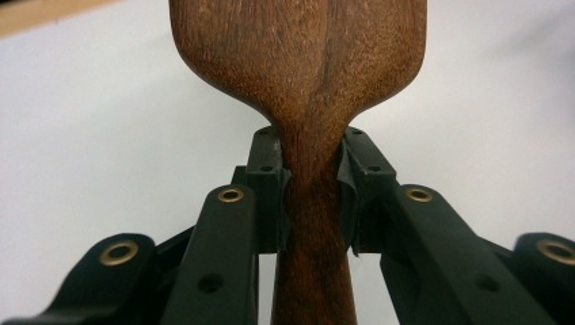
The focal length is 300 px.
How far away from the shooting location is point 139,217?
20.7 cm

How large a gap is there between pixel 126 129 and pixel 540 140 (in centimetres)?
36.4

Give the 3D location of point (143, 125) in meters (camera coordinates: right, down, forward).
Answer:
(-0.124, -0.032, 0.252)

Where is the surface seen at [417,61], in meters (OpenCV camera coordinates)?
(0.041, -0.032, 0.094)

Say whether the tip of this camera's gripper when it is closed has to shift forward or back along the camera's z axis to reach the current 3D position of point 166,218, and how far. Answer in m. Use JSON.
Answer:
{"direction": "forward", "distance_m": 0.096}

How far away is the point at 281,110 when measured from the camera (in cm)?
9.0

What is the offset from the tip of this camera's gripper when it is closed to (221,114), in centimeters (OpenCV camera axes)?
(-6.9, -4.5, 15.1)

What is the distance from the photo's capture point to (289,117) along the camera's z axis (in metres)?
0.088

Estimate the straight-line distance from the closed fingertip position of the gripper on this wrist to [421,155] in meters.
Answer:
0.170

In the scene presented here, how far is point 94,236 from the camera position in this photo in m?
0.198

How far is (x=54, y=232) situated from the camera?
0.198 meters

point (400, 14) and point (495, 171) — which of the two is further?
point (495, 171)

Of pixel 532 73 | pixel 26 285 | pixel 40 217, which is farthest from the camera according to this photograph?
pixel 532 73

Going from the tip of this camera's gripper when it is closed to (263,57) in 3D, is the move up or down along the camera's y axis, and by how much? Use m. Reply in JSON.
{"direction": "up", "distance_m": 0.033}

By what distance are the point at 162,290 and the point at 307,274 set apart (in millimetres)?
39

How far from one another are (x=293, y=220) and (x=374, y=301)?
12.8 cm

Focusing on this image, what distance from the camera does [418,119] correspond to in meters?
0.268

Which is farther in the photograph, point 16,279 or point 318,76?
point 16,279

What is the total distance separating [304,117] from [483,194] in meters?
0.209

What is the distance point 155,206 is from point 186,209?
0.075 ft

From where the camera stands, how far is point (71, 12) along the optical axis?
14.46 inches

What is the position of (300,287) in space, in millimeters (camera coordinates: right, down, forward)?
(4, 35, 83)

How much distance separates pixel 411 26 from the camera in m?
0.090

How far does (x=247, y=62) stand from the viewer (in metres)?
0.088

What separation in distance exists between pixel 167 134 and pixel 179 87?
0.058 metres

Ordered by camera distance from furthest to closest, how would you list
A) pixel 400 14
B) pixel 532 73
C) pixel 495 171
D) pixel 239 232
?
1. pixel 532 73
2. pixel 495 171
3. pixel 400 14
4. pixel 239 232

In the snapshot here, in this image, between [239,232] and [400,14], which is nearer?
[239,232]
